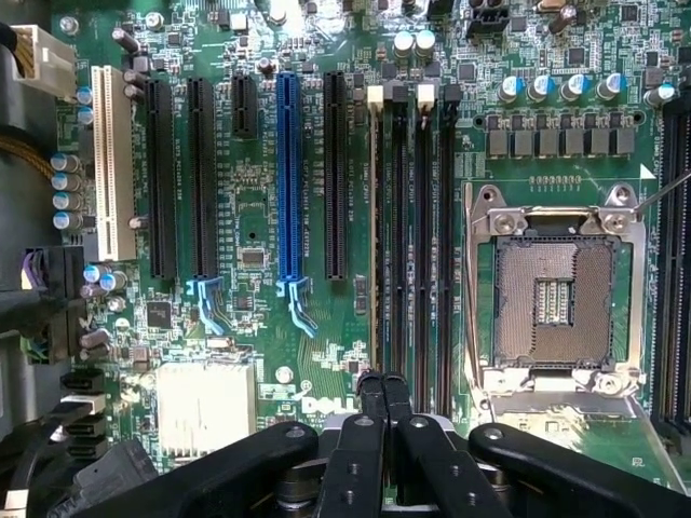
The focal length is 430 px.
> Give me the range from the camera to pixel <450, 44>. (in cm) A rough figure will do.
18 centimeters
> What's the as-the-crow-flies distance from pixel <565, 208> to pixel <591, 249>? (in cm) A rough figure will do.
2 centimeters
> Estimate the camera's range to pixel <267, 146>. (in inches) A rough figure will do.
8 inches
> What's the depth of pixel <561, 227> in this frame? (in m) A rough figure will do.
0.19 meters
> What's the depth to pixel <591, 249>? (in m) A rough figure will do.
0.18 meters
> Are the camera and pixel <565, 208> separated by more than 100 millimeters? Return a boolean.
True
